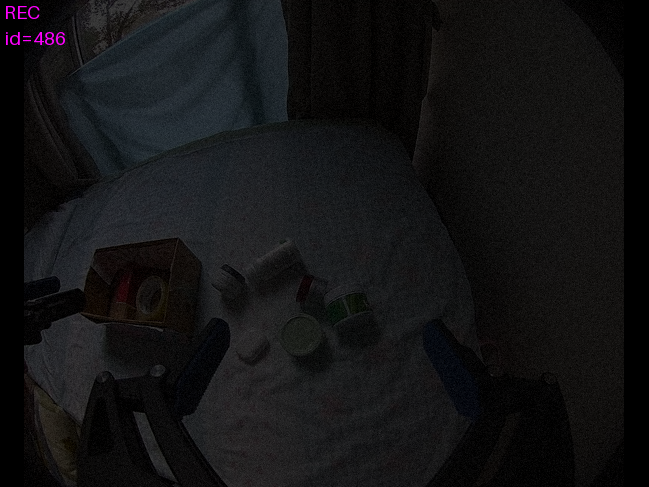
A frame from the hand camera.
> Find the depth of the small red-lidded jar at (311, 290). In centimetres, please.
36.5 cm or so.
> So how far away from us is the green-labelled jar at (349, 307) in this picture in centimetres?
Maybe 32.8 cm.
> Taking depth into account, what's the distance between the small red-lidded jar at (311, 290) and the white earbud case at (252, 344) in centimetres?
~13.7 cm
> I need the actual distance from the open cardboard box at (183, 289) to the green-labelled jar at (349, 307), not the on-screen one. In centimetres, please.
Straight line: 29.9 cm.
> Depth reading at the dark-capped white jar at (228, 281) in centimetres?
About 37.8 cm from the camera.
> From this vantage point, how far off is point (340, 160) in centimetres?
Estimated at 57.7 cm.
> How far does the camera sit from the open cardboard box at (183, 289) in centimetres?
Roughly 36.5 cm.
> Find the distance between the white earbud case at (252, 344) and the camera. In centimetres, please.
Approximately 35.3 cm.
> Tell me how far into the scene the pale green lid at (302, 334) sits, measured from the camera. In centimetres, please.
Around 33.9 cm.
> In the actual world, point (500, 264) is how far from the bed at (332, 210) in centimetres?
42.6 cm or so.
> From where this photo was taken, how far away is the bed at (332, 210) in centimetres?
Depth: 49.5 cm.
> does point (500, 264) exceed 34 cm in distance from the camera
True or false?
true
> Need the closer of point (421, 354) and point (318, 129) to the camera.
That's point (421, 354).
